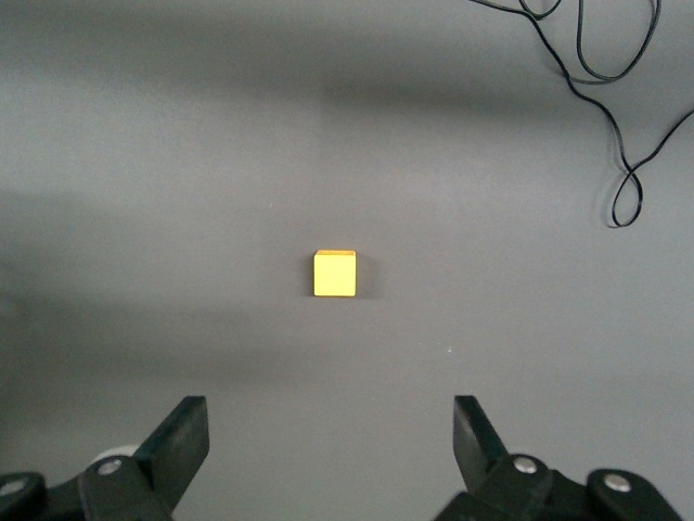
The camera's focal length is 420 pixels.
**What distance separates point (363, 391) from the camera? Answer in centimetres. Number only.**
58.0

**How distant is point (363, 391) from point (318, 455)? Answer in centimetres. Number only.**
11.5

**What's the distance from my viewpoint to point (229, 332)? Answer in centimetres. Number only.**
56.9

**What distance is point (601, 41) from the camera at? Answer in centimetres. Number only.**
52.3

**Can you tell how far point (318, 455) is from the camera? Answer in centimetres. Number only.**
59.2

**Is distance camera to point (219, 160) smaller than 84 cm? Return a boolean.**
True

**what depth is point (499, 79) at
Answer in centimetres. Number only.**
52.8

